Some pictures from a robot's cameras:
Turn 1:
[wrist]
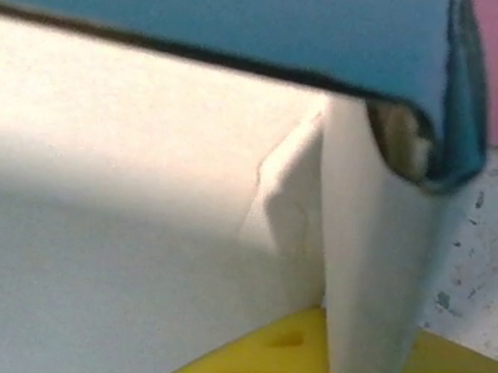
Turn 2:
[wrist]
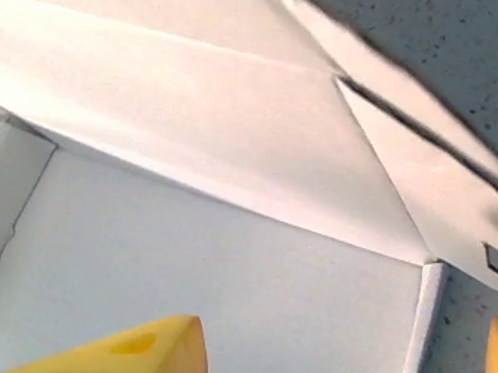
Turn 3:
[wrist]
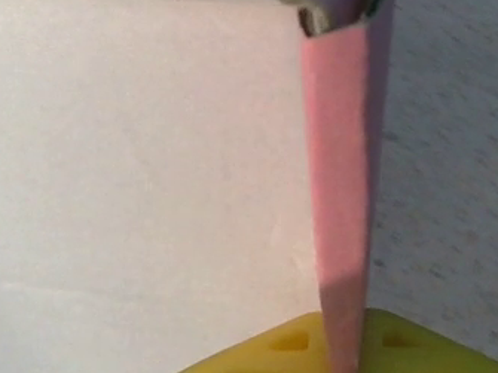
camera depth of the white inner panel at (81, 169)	0.103 metres
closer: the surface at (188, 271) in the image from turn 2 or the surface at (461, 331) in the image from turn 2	the surface at (461, 331) in the image from turn 2
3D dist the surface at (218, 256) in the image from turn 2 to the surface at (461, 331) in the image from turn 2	0.099 metres
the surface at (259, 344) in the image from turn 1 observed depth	0.082 metres
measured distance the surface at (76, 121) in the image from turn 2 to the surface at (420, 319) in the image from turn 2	0.135 metres
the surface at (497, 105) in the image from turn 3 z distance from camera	0.274 metres
